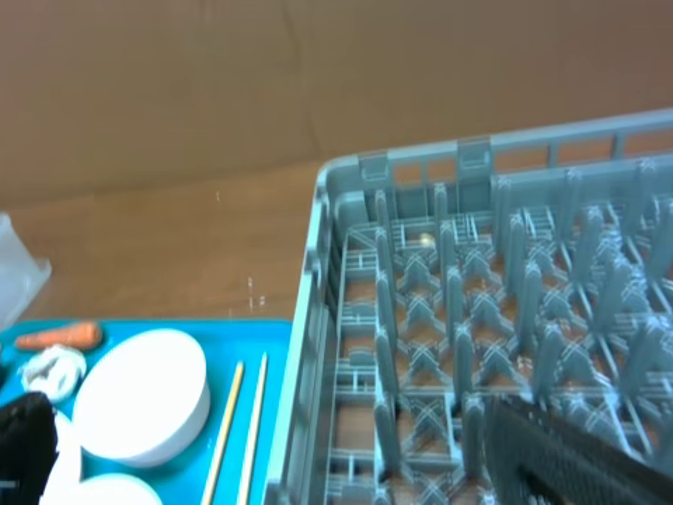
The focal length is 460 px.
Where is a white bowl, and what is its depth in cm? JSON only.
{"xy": [143, 397], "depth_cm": 38.5}
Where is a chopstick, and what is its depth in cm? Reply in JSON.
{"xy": [262, 373], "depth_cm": 41.9}
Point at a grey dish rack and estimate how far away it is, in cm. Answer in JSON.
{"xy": [505, 279], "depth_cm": 41.2}
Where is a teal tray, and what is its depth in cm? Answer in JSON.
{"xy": [234, 341], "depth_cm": 46.1}
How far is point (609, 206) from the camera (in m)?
0.428
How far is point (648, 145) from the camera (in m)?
0.409
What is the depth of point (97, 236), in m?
0.702
